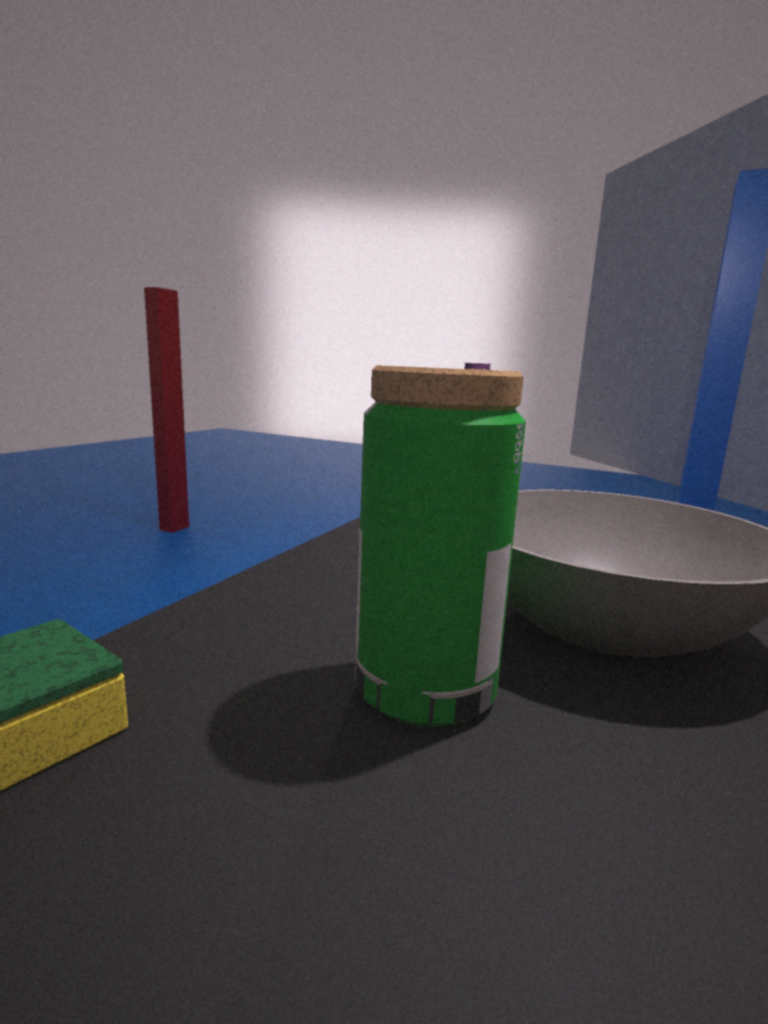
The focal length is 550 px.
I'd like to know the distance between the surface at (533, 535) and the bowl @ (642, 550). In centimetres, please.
7.8 centimeters
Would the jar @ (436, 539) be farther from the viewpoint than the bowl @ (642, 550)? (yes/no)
No
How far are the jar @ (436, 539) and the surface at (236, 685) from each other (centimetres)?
13.0 centimeters
